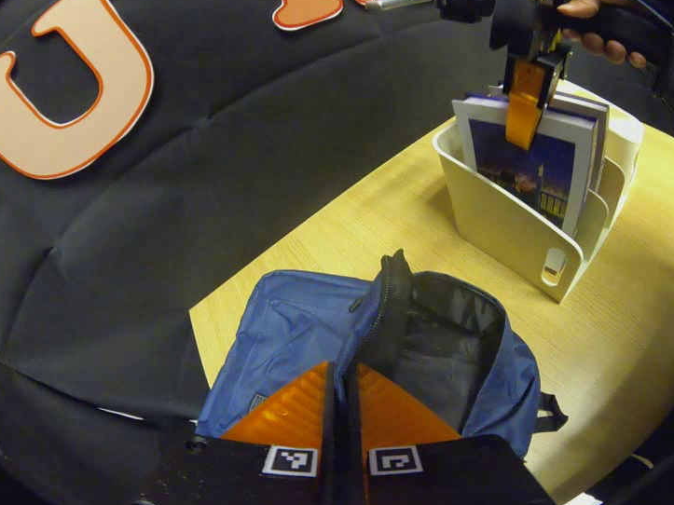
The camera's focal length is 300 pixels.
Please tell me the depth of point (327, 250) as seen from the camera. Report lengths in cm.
~56.8 centimetres.
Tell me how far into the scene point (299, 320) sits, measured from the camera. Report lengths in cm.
~38.3 centimetres.
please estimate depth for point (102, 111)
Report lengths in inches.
~10.3 inches.
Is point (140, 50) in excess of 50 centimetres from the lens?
No.
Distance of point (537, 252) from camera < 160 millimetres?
No.
